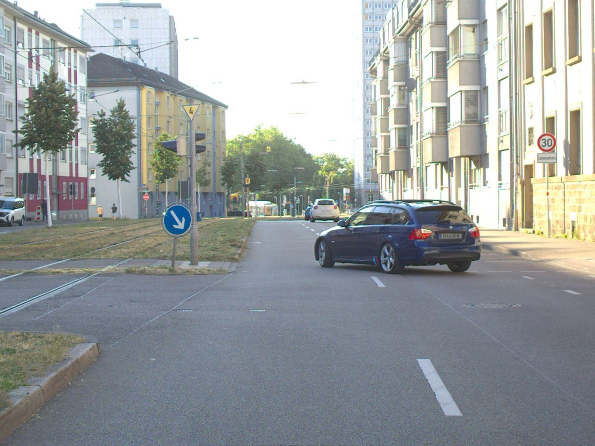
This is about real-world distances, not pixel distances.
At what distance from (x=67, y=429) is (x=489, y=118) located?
47086 mm

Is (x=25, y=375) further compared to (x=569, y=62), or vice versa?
(x=569, y=62)

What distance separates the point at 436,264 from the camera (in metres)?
24.1

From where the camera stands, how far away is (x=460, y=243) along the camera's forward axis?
24.0m

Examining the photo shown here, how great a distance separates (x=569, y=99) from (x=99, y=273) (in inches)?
792

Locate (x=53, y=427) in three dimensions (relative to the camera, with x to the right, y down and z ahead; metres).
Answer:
(-1.57, 1.31, 8.18)

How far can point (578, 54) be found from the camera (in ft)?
126

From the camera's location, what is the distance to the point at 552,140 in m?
39.2

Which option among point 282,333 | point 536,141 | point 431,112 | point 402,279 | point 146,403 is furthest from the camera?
point 431,112

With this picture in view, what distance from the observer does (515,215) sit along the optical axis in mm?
48333

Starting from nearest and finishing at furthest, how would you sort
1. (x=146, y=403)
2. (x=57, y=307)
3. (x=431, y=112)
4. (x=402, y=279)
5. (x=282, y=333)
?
(x=146, y=403), (x=282, y=333), (x=57, y=307), (x=402, y=279), (x=431, y=112)

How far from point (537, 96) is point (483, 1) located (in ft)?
32.1

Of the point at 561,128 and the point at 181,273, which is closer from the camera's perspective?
the point at 181,273

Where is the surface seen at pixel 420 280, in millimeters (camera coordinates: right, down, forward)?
(2203, 1024, 22833)

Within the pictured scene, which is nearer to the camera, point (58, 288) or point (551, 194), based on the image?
point (58, 288)

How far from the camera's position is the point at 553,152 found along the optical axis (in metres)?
39.2

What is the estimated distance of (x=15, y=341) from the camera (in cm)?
1213

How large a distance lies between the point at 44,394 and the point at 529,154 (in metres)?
38.2

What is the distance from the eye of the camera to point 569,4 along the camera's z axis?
39.5m

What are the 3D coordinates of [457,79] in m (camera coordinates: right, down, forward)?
(7.92, -7.07, 63.09)

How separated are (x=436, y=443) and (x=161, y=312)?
8.76m

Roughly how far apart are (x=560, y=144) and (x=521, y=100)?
770 cm

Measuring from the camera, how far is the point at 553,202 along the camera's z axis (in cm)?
4175
